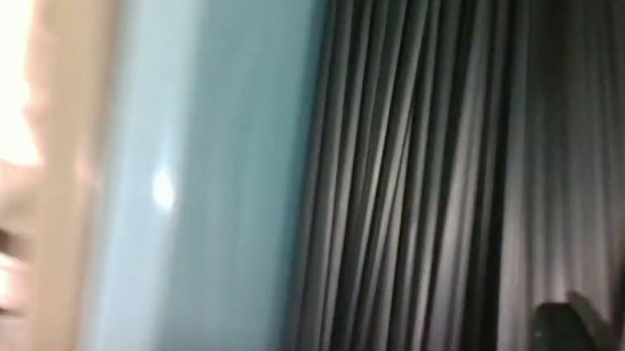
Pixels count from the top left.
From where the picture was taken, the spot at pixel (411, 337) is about 258 millimeters away.
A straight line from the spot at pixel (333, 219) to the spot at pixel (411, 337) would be 49 millimeters long.
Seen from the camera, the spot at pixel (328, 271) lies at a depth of 263 millimeters.
